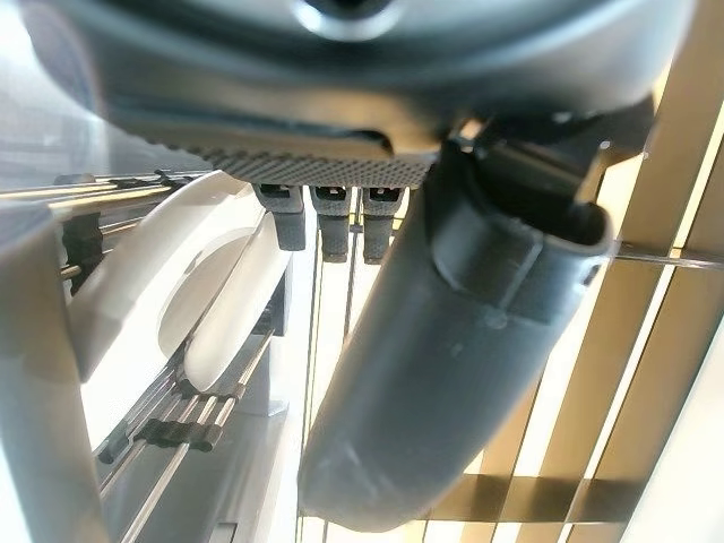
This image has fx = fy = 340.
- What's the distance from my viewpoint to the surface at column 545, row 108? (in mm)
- 52 millimeters from the camera.
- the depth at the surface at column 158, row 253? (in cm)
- Estimated at 14.1 centimeters.
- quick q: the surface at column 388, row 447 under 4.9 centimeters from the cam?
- no
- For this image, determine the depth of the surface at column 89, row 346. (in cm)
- 12.0 centimeters.
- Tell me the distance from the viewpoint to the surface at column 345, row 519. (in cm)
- Somewhere near 8.7 centimeters.
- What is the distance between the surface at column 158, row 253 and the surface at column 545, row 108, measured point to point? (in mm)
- Estimated: 147 millimeters.
